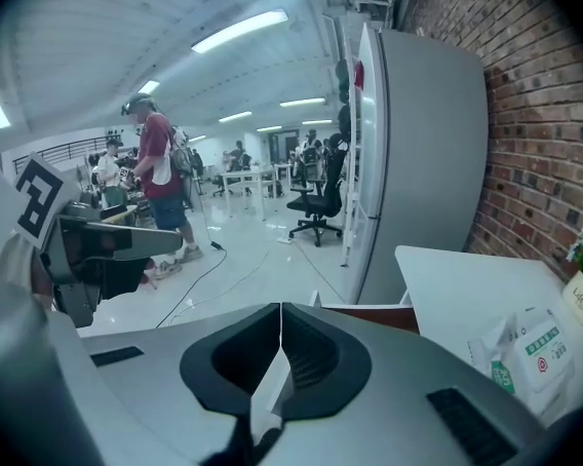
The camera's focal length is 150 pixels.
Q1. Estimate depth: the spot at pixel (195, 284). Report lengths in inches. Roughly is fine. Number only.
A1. 45

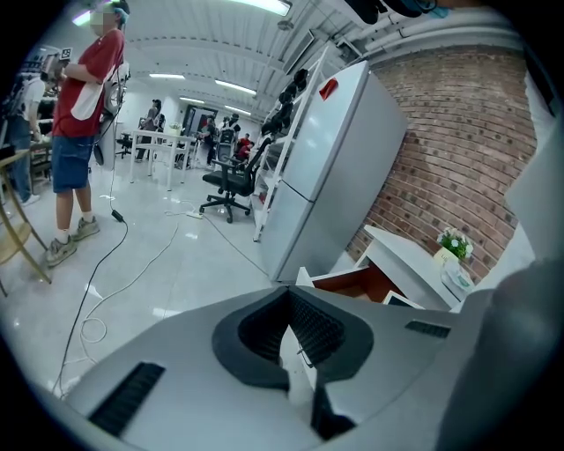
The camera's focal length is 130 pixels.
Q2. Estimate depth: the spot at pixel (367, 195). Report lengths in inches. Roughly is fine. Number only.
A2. 31

